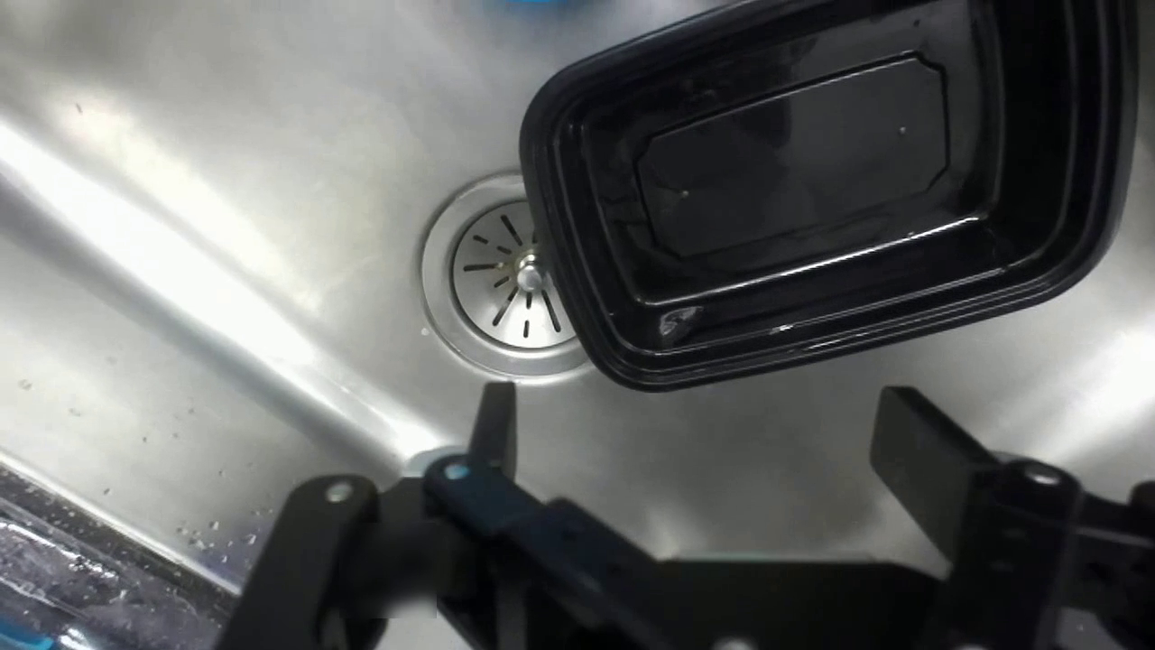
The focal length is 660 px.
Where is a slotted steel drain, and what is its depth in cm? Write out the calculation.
Location: (499, 319)
Endpoints: (457, 197), (521, 374)
Apparent size = sqrt((521 - 457)^2 + (374 - 197)^2) = 188 px
Physical size: about 9.9 cm
Distance = focal length * physical size / apparent size = 660 * 9.9 / 188 = 34.8 cm
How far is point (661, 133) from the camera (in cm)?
29.4
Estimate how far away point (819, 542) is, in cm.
40.4
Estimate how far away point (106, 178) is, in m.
0.31
